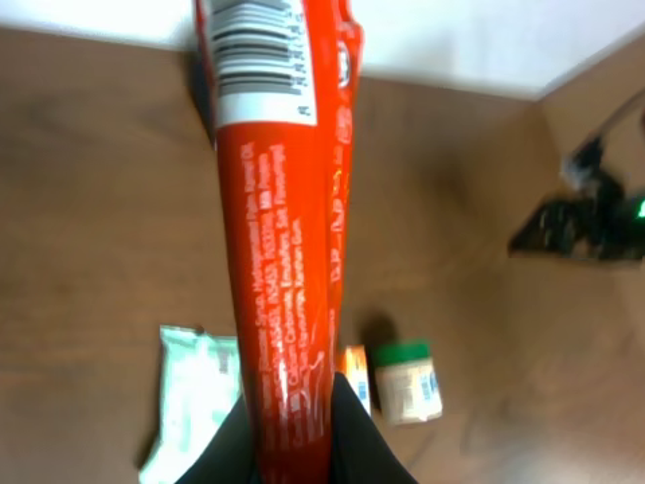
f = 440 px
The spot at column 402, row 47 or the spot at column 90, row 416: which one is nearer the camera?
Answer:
the spot at column 90, row 416
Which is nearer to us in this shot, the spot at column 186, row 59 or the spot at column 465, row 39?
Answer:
The spot at column 186, row 59 is the nearer one.
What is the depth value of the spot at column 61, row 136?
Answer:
0.416 m, roughly.
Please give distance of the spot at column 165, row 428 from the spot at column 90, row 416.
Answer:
It's about 0.064 m.
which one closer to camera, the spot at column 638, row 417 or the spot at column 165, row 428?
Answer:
The spot at column 165, row 428.
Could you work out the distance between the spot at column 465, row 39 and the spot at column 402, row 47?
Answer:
Roughly 0.113 m.
